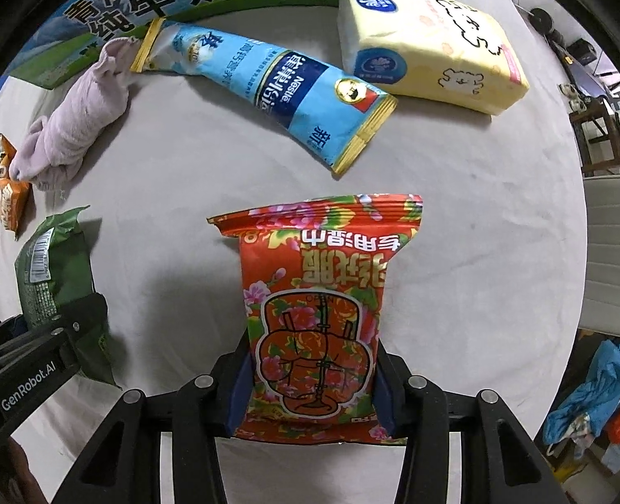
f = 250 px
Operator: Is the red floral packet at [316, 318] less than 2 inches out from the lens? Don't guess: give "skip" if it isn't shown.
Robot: No.
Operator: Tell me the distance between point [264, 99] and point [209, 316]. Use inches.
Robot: 4.5 inches.
